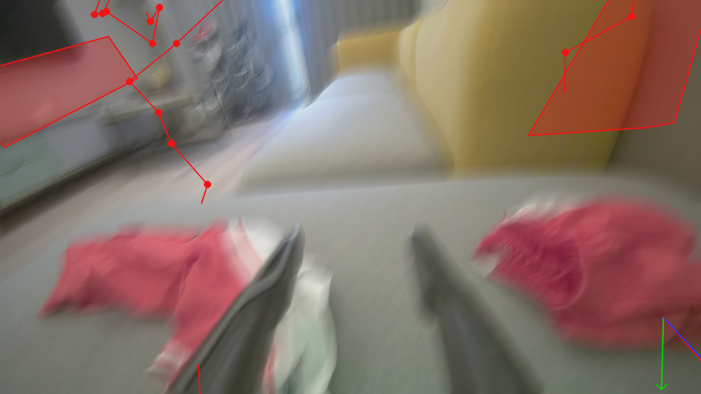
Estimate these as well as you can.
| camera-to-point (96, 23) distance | 235 centimetres. |
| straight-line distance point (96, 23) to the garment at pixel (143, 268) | 352 centimetres. |
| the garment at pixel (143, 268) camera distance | 29 centimetres. |
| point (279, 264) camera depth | 9 centimetres. |
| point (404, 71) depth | 170 centimetres. |
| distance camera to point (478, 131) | 56 centimetres. |
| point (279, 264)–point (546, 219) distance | 28 centimetres. |
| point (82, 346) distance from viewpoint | 26 centimetres. |
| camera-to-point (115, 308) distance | 29 centimetres. |
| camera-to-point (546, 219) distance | 26 centimetres. |
